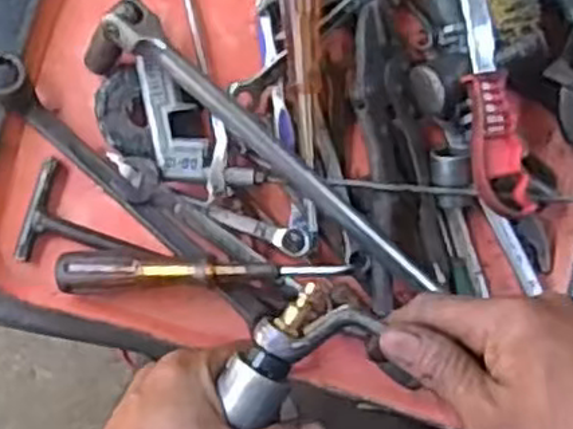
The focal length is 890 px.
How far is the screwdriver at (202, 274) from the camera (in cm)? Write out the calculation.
Opposite edges: (53, 274), (353, 274)
Actual span across the view ~ 19.1 cm
Apparent span = 353 - 53 = 300 px
Depth = focal length * actual span / apparent span = 890 * 19.1 / 300 = 56.7 cm
